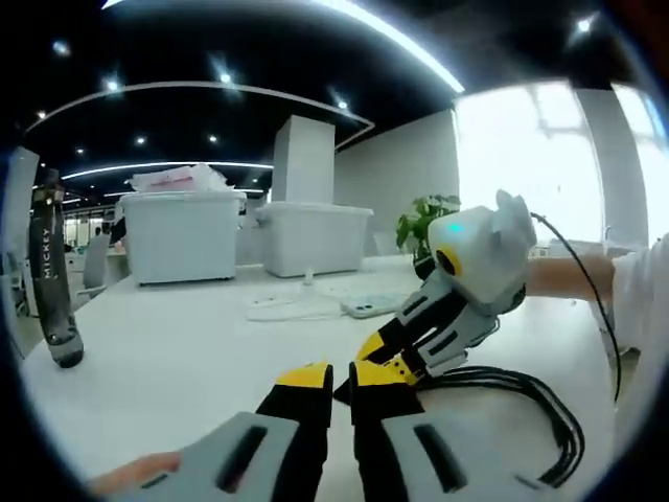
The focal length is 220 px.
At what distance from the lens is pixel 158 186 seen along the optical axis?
19.32 inches

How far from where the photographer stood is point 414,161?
2905 millimetres

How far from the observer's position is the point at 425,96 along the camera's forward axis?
7.669 ft

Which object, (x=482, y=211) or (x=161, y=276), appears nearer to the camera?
(x=482, y=211)

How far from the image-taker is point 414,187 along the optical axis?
2.94 m

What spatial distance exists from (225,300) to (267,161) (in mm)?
4937

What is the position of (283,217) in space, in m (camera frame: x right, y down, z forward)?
(-0.180, -0.116, 0.657)

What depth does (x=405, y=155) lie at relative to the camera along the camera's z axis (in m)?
3.05

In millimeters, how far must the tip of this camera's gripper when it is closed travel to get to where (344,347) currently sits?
164

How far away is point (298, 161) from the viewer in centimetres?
283.8

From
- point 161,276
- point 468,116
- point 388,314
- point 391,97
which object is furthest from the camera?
point 391,97

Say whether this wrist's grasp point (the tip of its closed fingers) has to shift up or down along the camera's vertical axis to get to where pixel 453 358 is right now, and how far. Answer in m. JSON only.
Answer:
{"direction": "down", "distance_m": 0.028}

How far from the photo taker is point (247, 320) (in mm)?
344

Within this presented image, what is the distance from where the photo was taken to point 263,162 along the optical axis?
15.081 ft

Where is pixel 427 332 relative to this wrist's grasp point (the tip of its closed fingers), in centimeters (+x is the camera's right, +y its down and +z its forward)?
(8.0, 2.1, 6.0)

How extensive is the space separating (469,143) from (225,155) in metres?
4.67

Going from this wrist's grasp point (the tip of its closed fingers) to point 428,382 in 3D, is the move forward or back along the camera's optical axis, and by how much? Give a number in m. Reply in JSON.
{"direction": "forward", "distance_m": 0.059}

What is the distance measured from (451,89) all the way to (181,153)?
520.2 centimetres

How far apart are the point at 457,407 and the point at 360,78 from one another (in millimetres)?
3114

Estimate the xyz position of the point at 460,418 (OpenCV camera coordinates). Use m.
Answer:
(0.100, 0.138, 0.127)

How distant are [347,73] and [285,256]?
264.0cm

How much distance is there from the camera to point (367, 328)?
0.33 m

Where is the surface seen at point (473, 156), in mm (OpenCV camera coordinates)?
(1599, -1204, 2163)

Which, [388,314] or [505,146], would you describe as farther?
[505,146]

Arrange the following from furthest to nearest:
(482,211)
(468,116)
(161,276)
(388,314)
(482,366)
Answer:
(468,116), (161,276), (388,314), (482,366), (482,211)

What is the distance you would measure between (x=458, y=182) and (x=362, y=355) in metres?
2.78

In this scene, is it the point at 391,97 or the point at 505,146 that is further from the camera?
the point at 391,97
